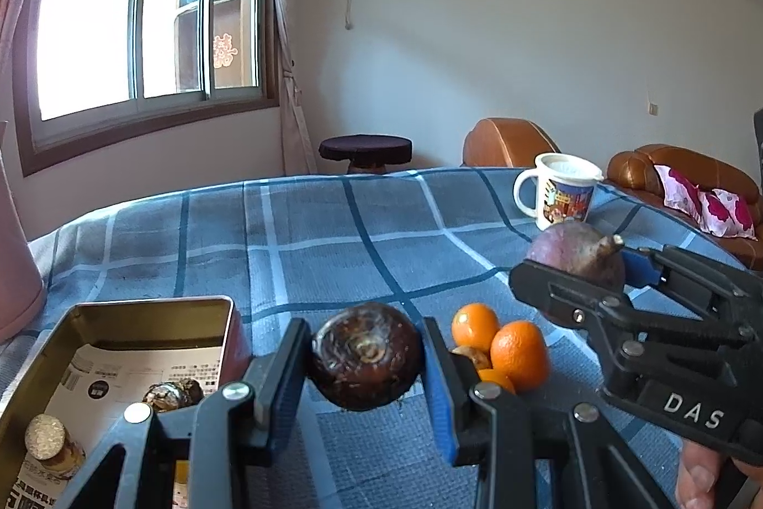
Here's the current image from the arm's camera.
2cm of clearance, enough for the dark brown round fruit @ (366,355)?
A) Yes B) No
B)

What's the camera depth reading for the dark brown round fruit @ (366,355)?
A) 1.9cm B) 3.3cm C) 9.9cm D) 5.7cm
C)

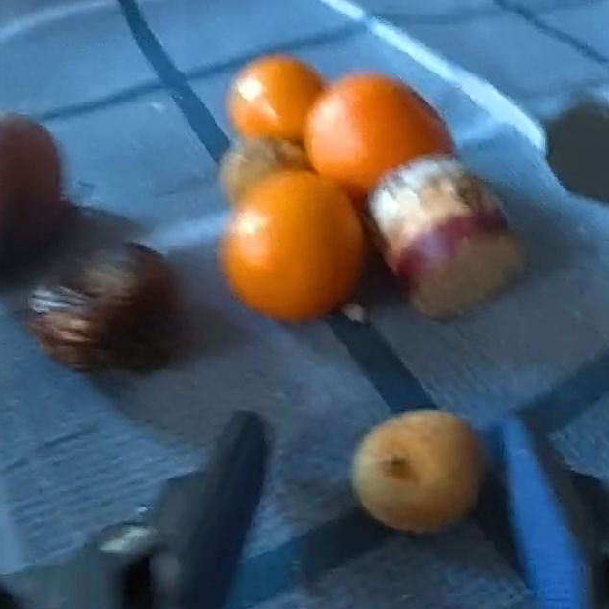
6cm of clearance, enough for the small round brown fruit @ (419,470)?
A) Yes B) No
A)

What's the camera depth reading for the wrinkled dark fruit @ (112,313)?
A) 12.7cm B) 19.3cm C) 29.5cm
A)

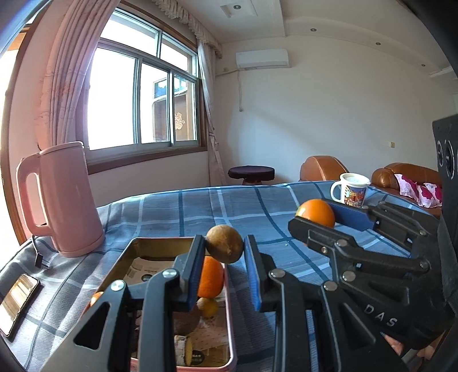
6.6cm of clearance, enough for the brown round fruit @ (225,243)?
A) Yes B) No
A)

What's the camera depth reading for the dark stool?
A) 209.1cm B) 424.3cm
A)

